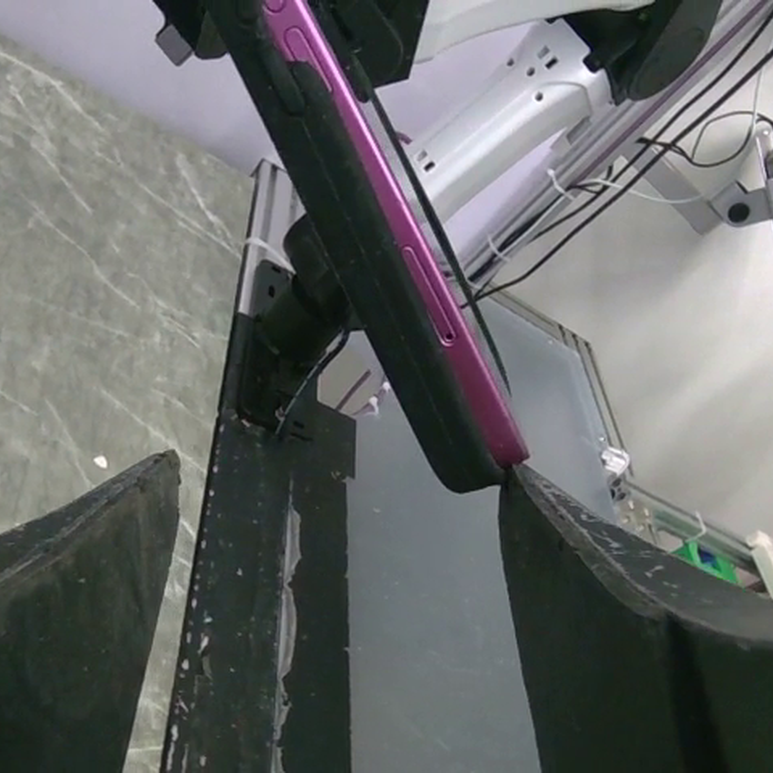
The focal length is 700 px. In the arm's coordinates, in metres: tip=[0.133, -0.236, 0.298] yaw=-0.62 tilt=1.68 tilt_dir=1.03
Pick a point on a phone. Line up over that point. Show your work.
Phone: at (437, 366)
Spot straight below the gripper: (338, 472)
Gap right in the picture: about 0.001 m
Gap up in the picture: about 0.004 m
Picture right, in the arm's axes = (cos(yaw), sin(yaw)) = (cos(-0.62), sin(-0.62)) = (0.814, -0.581)
Picture up, in the arm's axes = (-sin(yaw), cos(yaw)) = (0.581, 0.814)
Move = gap right * picture right + gap up * picture up = 0.001 * (0.814, -0.581) + 0.004 * (0.581, 0.814) = (0.003, 0.003) m
Goal = tip + move = (0.133, -0.236) + (0.003, 0.003) = (0.136, -0.233) m
Length of the move = sqrt(0.003^2 + 0.003^2) = 0.004 m
Lined up to begin with (within 0.02 m)? 0.004 < 0.02, so yes
